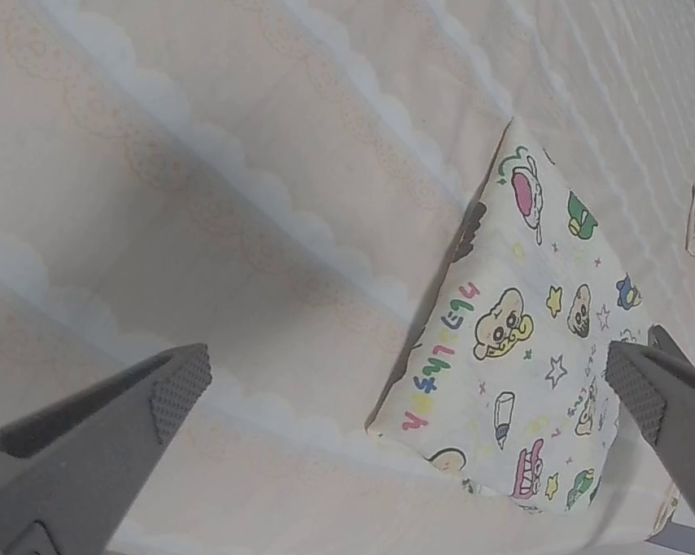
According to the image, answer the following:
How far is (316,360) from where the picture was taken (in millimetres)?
200

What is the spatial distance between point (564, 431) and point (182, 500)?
10.11 inches

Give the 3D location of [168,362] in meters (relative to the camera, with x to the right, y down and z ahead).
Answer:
(-0.039, 0.020, 0.094)

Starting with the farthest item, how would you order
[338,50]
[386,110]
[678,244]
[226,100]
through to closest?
[678,244] > [386,110] > [338,50] > [226,100]

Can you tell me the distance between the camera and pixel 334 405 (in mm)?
211

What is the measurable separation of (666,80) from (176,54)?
0.734 m

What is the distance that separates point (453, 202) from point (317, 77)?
11.1 cm

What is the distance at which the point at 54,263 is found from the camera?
133mm

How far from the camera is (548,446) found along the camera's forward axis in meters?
0.291

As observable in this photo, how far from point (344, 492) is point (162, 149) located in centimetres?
18.9

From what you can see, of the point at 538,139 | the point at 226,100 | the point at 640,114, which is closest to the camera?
the point at 226,100

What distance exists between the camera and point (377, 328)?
8.68 inches

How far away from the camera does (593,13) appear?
0.334m

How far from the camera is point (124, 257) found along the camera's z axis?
0.479 feet

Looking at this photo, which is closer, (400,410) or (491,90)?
(400,410)

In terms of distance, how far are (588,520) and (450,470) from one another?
16.57 inches

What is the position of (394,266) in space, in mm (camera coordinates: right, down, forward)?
(24, -6, 221)

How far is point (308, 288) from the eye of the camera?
19.3 centimetres

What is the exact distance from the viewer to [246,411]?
18.4 cm

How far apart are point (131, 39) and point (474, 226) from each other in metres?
0.195

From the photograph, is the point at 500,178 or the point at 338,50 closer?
the point at 338,50

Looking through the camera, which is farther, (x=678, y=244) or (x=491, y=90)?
(x=678, y=244)

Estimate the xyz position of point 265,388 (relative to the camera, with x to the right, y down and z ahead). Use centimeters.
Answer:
(-3.5, 4.8, 18.8)
